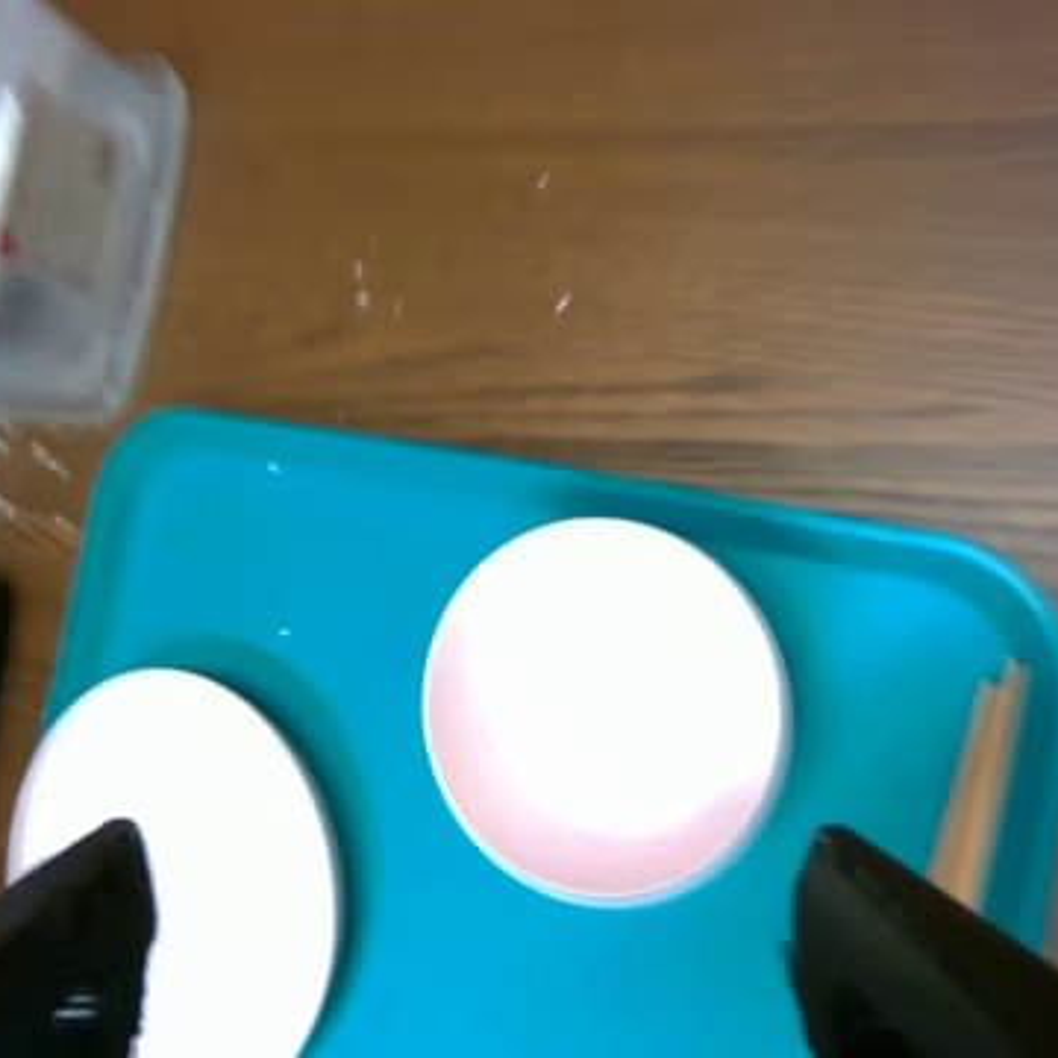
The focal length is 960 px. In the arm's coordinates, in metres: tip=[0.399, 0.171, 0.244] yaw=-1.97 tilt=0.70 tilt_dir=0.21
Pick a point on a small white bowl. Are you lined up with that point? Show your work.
Small white bowl: at (603, 706)
Where the gripper would land if lowered straight down: (776, 726)
Offset right in the picture ≈ -0.059 m
Offset up in the picture ≈ 0.003 m
Picture right, in the arm's axes = (cos(yaw), sin(yaw)) = (cos(-1.97), sin(-1.97)) = (-0.389, -0.921)
Picture up, in the arm's axes = (-sin(yaw), cos(yaw)) = (0.921, -0.389)
Move = offset right × picture right + offset up × picture up = -0.059 × (-0.389, -0.921) + 0.003 × (0.921, -0.389) = (0.026, 0.053) m
Target = tip + move = (0.399, 0.171) + (0.026, 0.053) = (0.425, 0.224) m
Distance to move = √(0.026² + 0.053²) = 0.059 m
Lined up (within 0.02 m)? 0.059 ≥ 0.02, so no
